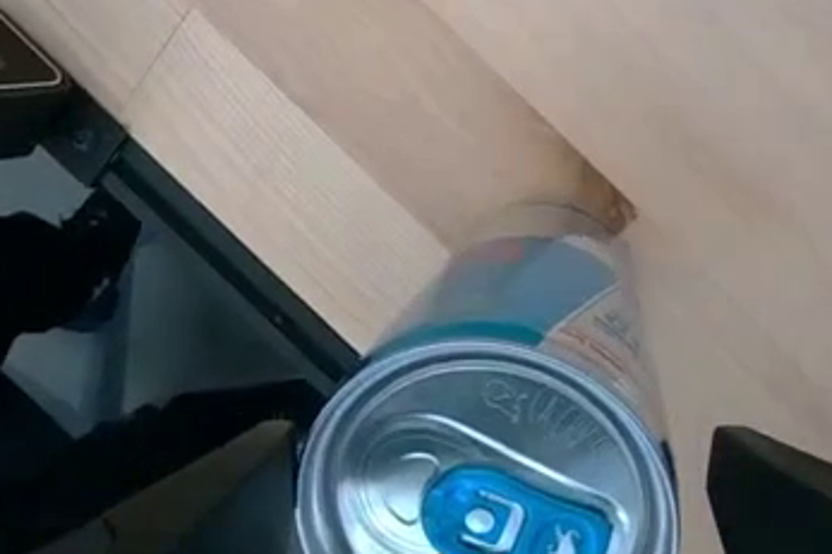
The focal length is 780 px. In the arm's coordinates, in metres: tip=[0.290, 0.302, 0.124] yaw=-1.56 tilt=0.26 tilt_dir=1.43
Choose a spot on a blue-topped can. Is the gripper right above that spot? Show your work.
Blue-topped can: at (487, 512)
Where the gripper would land: (509, 440)
Offset right in the image ~ -0.001 m
Offset up in the image ~ -0.006 m
Image right, in the arm's axes = (cos(yaw), sin(yaw)) = (cos(-1.56), sin(-1.56)) = (0.011, -1.000)
Image up, in the arm's axes = (-sin(yaw), cos(yaw)) = (1.000, 0.011)
Move = offset right * image right + offset up * image up = -0.001 * (0.011, -1.000) + (-0.006) * (1.000, 0.011) = (-0.006, 0.001) m
Goal = tip + move = (0.290, 0.302) + (-0.006, 0.001) = (0.284, 0.303) m
Length of the move = sqrt((-0.006)**2 + 0.001**2) = 0.006 m
Lined up (within 0.02 m)? 0.006 < 0.02, so yes
